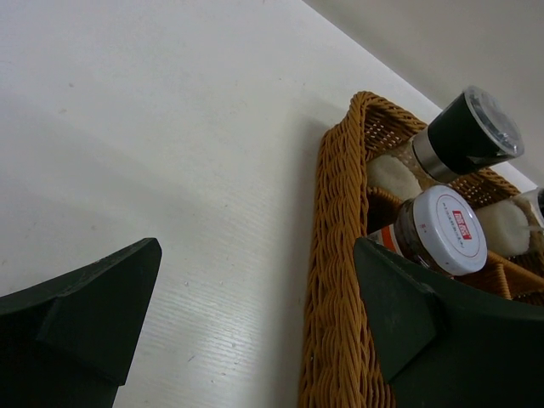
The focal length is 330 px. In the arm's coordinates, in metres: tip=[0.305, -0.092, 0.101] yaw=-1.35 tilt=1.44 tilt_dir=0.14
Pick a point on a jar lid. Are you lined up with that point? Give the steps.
Jar lid: pixel (450, 233)
Going straight down, the gripper lands at: (187, 294)
Error right in the image ≈ 0.131 m
Error up in the image ≈ 0.032 m
Image right, in the arm's axes = (cos(yaw), sin(yaw)) = (cos(-1.35), sin(-1.35)) = (0.219, -0.976)
Image up, in the arm's axes = (-sin(yaw), cos(yaw)) = (0.976, 0.219)
Move = error right × image right + error up × image up = 0.131 × (0.219, -0.976) + 0.032 × (0.976, 0.219) = (0.060, -0.121) m
Target = tip + move = (0.305, -0.092) + (0.060, -0.121) = (0.365, -0.213) m
Distance to move = √(0.060² + (-0.121)²) = 0.135 m
Lined up (within 0.02 m)? 0.135 ≥ 0.02, so no
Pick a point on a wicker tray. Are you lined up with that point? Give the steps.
Wicker tray: pixel (341, 376)
Going straight down, the gripper lands at: (187, 294)
Error right in the image ≈ 0.080 m
Error up in the image ≈ -0.048 m
Image right, in the arm's axes = (cos(yaw), sin(yaw)) = (cos(-1.35), sin(-1.35)) = (0.219, -0.976)
Image up, in the arm's axes = (-sin(yaw), cos(yaw)) = (0.976, 0.219)
Move = error right × image right + error up × image up = 0.080 × (0.219, -0.976) + (-0.048) × (0.976, 0.219) = (-0.029, -0.089) m
Target = tip + move = (0.305, -0.092) + (-0.029, -0.089) = (0.276, -0.181) m
Distance to move = √((-0.029)² + (-0.089)²) = 0.094 m
Lined up (within 0.02 m)? 0.094 ≥ 0.02, so no
